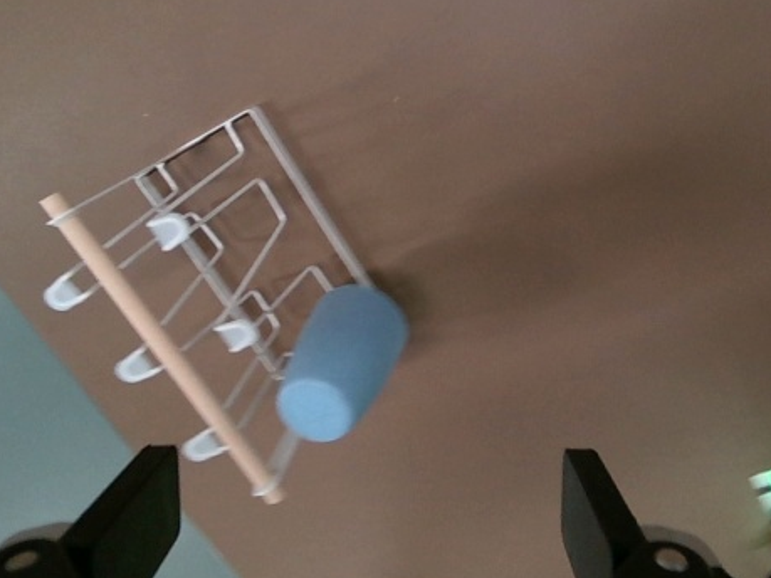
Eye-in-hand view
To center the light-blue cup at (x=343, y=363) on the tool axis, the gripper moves 1.6 in left and 2.6 in down.
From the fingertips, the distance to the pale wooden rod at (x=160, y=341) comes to 11.7 in.
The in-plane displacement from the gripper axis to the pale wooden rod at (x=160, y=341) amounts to 6.1 in left and 1.7 in down.
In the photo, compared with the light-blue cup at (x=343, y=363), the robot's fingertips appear lower.
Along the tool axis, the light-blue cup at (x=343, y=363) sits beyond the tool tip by 11.1 in.
